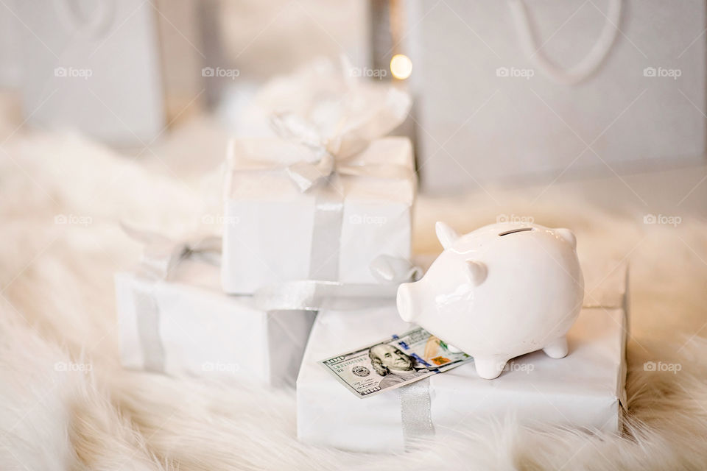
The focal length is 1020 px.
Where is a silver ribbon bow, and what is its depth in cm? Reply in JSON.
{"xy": [171, 251], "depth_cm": 116.8}
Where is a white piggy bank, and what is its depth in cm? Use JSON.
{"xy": [498, 293], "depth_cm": 94.6}
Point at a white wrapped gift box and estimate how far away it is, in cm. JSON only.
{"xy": [462, 389], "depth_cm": 96.5}
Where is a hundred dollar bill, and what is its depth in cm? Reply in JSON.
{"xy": [392, 363], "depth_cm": 101.3}
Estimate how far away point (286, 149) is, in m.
1.158
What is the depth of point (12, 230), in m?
1.454
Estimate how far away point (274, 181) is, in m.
1.114
